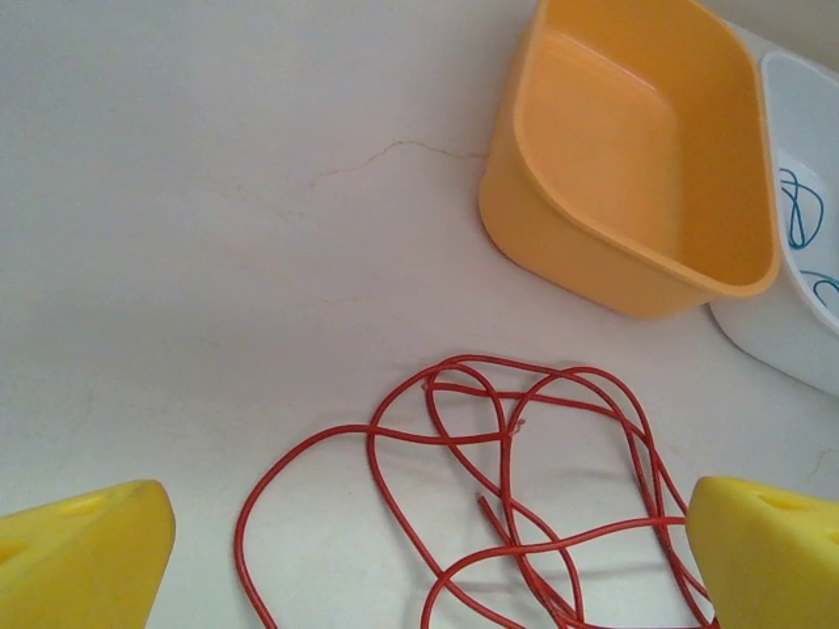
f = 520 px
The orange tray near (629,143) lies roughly 13.7 inches from the fingertips.
